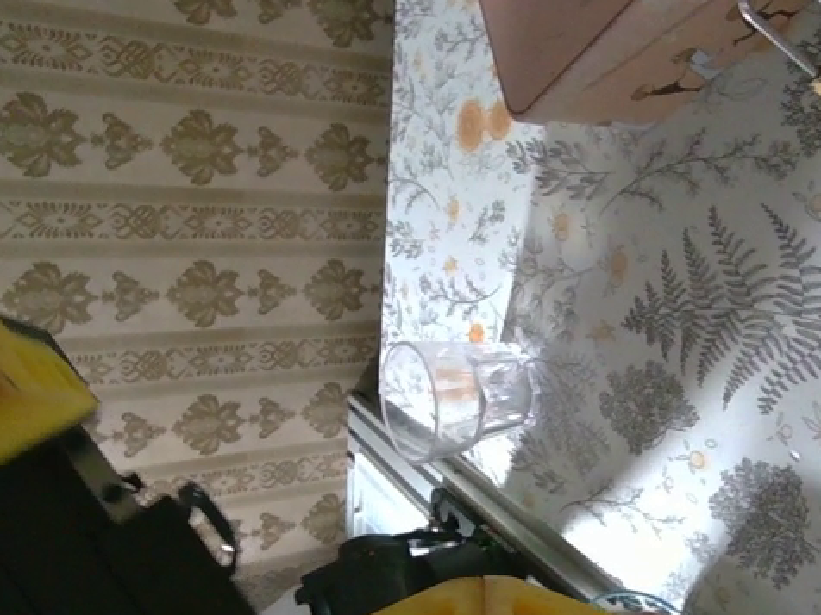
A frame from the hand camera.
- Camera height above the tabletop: 11.3 inches
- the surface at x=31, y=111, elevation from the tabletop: 11.4 inches
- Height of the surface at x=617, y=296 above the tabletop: 0.0 inches
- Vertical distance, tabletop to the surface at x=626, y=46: 2.7 inches
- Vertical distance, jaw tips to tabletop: 9.4 inches
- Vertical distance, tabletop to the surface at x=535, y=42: 3.3 inches
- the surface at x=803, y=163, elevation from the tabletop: 0.0 inches
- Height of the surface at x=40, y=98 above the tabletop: 11.2 inches
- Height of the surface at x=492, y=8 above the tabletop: 3.4 inches
